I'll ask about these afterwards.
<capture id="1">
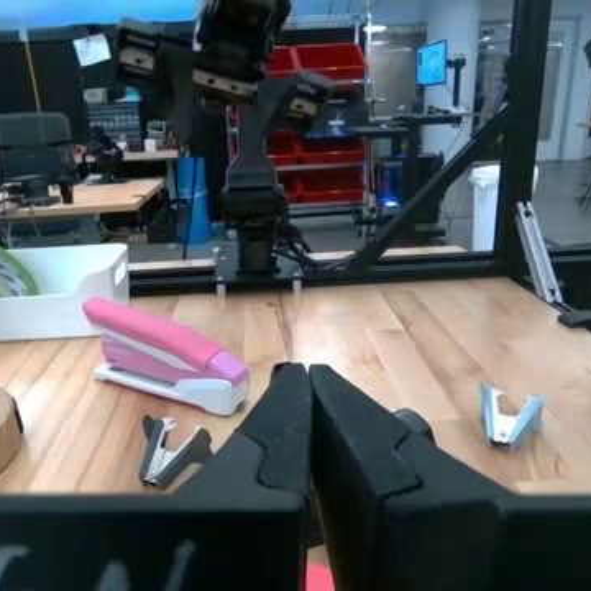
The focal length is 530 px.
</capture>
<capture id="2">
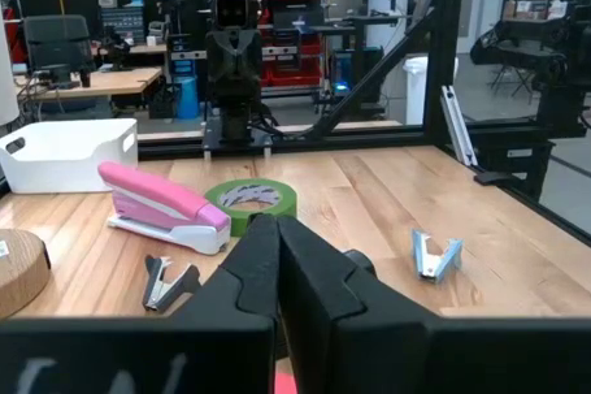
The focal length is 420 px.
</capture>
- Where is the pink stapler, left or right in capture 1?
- left
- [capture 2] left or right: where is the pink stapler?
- left
